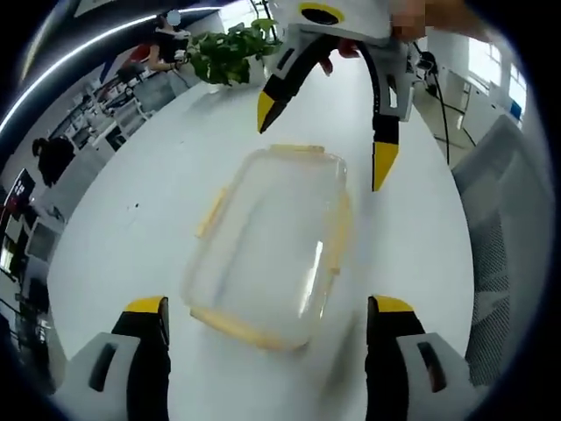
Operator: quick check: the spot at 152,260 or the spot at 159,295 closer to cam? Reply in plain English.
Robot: Of the spot at 152,260 and the spot at 159,295, the camera is closer to the spot at 159,295.
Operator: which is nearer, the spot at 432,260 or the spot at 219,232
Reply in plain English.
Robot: In this photo, of the spot at 432,260 and the spot at 219,232, the one closer to the camera is the spot at 432,260.
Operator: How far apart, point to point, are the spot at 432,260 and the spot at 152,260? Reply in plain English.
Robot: The direct distance between the spot at 432,260 and the spot at 152,260 works out to 37.8 cm.
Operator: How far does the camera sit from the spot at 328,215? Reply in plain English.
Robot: The spot at 328,215 is at a depth of 21.7 cm.
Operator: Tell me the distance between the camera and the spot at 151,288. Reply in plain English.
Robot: The camera sees the spot at 151,288 at a depth of 20.3 cm.
